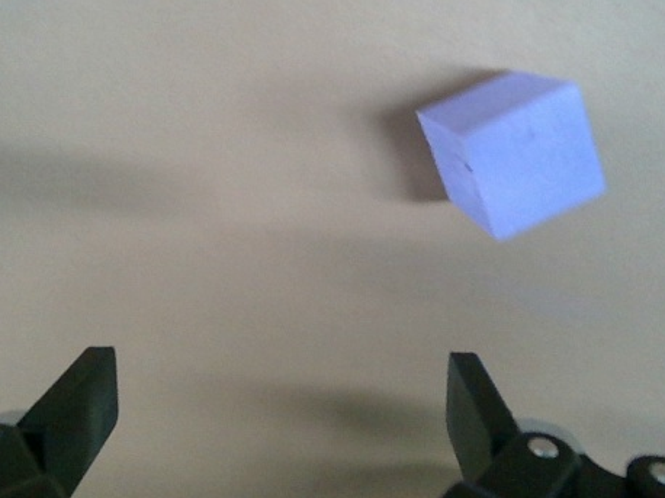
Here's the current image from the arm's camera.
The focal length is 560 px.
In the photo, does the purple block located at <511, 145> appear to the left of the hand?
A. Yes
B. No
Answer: B. No
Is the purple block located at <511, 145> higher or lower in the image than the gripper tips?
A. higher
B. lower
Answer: A. higher
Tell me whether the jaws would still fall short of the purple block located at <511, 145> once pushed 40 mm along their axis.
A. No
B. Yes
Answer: B. Yes
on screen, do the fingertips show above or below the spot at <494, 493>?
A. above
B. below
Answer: A. above
